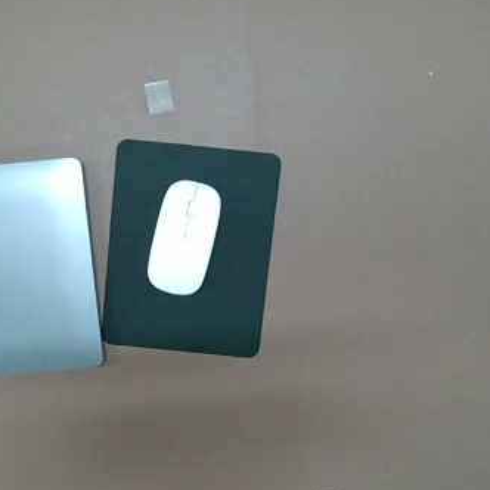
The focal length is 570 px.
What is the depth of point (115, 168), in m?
0.567
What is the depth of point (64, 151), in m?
0.566
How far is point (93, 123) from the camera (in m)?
0.561
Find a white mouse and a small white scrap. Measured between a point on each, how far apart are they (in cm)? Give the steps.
White mouse: pixel (188, 222), depth ≈ 56.7 cm
Small white scrap: pixel (158, 92), depth ≈ 55.7 cm
Gap across the image ≈ 12.9 cm
Depth gap = 56.7 - 55.7 = 1.0 cm
Straight-line distance = √(gap across the image² + depth gap²) = √(12.9² + 1.0²) = 12.9 cm
